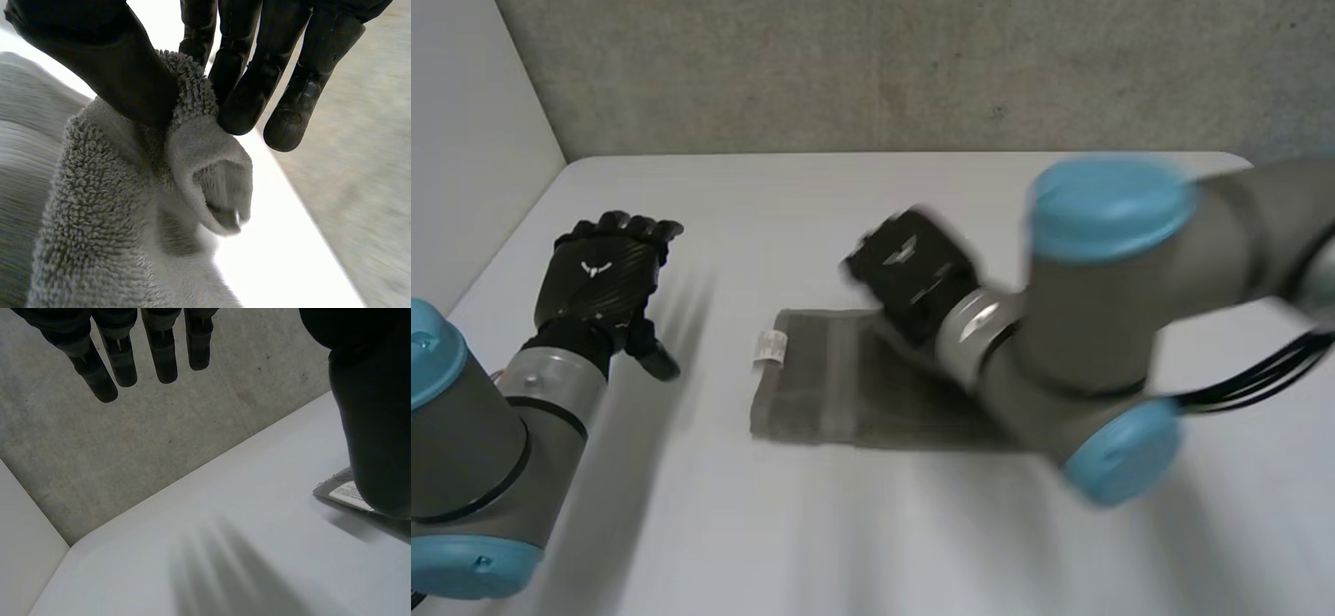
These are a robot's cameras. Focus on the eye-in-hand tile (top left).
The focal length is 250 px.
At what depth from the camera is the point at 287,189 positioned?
608 millimetres

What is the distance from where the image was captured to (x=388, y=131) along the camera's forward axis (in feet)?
1.73

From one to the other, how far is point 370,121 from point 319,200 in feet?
0.68

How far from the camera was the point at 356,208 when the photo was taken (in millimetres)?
543

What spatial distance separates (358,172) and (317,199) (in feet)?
0.36

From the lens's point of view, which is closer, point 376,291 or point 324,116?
point 376,291

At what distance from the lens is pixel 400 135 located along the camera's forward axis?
0.51m

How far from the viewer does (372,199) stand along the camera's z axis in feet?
1.73

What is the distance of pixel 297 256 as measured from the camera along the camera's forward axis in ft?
1.42

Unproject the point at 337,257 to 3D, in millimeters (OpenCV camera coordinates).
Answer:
(287, 226, 551)

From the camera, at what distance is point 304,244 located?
1.573 feet

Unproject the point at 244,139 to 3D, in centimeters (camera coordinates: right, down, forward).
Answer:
(9.3, -3.3, 60.1)

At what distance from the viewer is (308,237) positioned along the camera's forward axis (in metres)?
0.52

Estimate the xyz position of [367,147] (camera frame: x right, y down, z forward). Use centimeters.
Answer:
(35.1, -1.4, 54.8)

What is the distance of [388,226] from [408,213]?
44 millimetres

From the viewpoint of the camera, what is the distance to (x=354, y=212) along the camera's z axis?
546 millimetres

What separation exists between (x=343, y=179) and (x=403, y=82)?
0.23m

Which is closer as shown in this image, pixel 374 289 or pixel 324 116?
pixel 374 289

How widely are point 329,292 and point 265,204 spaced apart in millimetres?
182

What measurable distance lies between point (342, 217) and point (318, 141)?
18.0 centimetres
